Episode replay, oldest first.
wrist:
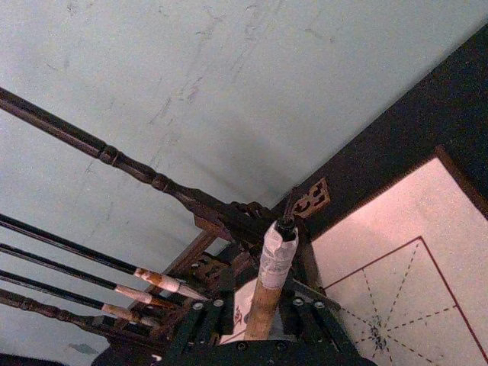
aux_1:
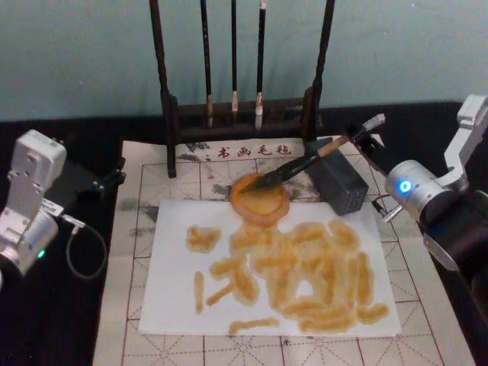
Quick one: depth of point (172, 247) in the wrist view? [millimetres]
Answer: 470mm
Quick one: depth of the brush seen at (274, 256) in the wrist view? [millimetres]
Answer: 140mm
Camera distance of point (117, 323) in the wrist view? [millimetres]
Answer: 363mm
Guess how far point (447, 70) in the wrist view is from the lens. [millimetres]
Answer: 260mm
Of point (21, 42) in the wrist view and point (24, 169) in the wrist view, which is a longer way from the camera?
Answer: point (24, 169) in the wrist view
